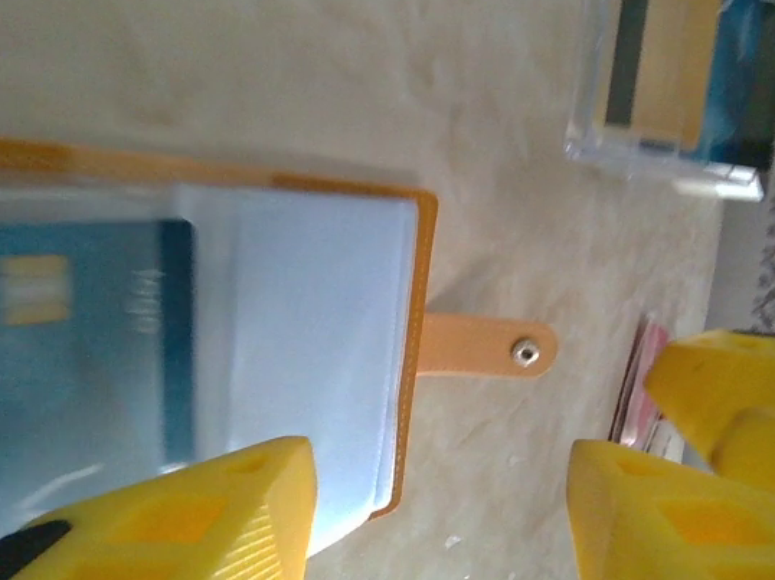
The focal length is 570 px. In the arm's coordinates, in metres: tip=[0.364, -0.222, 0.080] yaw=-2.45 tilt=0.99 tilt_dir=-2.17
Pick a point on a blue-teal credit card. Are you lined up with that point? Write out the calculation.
Blue-teal credit card: pixel (90, 311)
Going straight down, the gripper lands at: (238, 384)
Error right in the image ≈ -0.027 m
Error up in the image ≈ 0.024 m
Image right, in the arm's axes = (cos(yaw), sin(yaw)) = (cos(-2.45), sin(-2.45)) = (-0.770, -0.638)
Image up, in the arm's axes = (-sin(yaw), cos(yaw)) = (0.638, -0.770)
Move = error right × image right + error up × image up = -0.027 × (-0.770, -0.638) + 0.024 × (0.638, -0.770) = (0.036, -0.001) m
Target = tip + move = (0.364, -0.222) + (0.036, -0.001) = (0.400, -0.223) m
Length of the move = √(0.036² + (-0.001)²) = 0.036 m
Lined up (within 0.02 m)? 0.036 ≥ 0.02, so no
